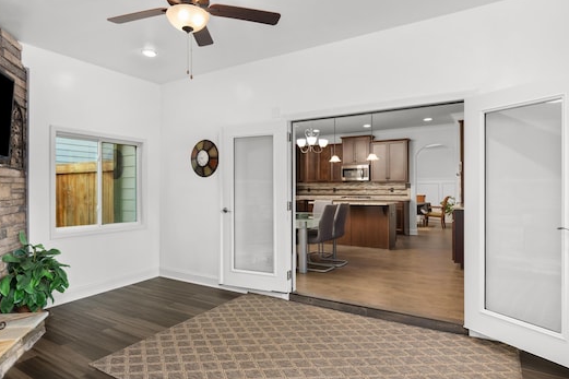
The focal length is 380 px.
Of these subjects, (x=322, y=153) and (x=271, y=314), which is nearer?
(x=271, y=314)

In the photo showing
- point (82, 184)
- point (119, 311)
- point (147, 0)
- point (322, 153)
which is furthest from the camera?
point (322, 153)

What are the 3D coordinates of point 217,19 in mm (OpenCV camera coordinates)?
(-596, -1517, 3259)

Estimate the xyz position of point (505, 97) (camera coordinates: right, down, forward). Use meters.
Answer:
(1.66, -0.70, 2.92)

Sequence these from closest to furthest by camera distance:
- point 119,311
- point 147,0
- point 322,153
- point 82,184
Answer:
point 147,0 < point 119,311 < point 82,184 < point 322,153

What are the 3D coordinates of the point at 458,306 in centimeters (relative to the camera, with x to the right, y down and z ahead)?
(168, 113, 380)

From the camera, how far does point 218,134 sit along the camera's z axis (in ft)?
15.3

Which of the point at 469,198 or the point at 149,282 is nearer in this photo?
the point at 469,198

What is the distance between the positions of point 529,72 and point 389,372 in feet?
8.22

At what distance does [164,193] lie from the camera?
17.0ft

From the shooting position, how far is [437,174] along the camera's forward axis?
37.8ft

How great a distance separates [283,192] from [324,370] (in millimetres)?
1944

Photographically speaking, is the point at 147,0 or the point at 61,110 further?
the point at 61,110

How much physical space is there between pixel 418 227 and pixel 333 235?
5.47m

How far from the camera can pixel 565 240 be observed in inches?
104

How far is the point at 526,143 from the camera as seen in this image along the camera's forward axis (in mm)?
2951

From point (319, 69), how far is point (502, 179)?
2033mm

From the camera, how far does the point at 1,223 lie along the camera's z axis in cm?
327

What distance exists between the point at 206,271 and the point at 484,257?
10.3ft

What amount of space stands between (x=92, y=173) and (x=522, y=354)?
4.65 m

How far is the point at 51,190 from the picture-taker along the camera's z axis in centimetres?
387

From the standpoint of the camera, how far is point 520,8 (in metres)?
3.05

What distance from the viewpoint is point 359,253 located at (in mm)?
6658
